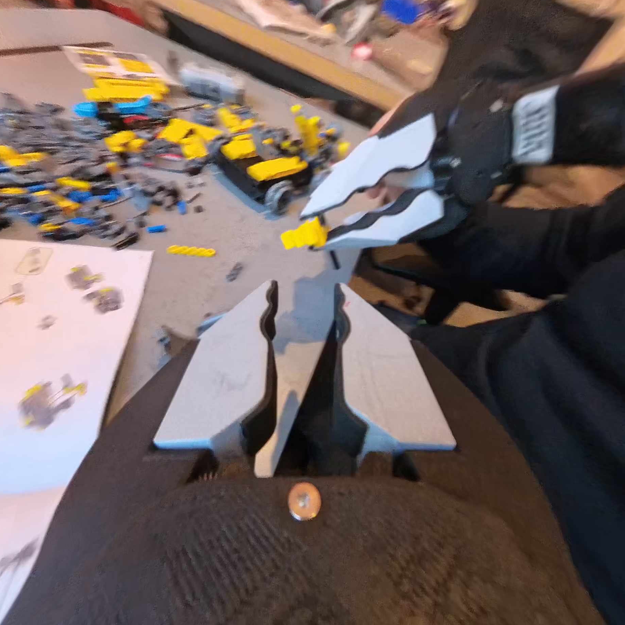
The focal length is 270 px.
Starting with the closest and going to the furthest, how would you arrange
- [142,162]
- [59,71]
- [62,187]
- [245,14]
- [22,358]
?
[22,358]
[62,187]
[142,162]
[59,71]
[245,14]

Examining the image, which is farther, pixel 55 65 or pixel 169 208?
pixel 55 65

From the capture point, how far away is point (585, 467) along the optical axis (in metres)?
0.15

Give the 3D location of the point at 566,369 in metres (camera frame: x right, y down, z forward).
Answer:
(0.171, 0.038, 0.188)

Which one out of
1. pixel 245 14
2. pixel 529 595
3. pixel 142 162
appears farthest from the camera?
pixel 245 14

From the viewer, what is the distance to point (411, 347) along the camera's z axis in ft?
0.30

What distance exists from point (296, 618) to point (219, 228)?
305 mm

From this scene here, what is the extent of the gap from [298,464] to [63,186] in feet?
1.12

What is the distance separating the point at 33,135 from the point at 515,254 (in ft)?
1.83

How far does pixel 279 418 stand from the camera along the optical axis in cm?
19.6

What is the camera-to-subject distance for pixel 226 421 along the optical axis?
0.07 m

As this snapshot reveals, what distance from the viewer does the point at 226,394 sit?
0.243 ft

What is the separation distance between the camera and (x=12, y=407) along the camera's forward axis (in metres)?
0.14

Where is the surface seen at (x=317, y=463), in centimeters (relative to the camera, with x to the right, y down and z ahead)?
(0.4, 13.0, 23.6)

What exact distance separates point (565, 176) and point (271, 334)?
11.391ft

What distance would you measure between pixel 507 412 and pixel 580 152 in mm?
164

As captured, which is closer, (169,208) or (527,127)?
(527,127)

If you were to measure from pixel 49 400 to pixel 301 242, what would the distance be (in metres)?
0.17

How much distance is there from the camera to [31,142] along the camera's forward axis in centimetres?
27.8

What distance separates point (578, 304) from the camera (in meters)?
0.21

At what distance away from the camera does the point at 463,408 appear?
7.2cm

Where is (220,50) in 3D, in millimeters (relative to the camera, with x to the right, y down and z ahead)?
(-211, -598, 615)

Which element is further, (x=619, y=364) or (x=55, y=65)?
(x=55, y=65)
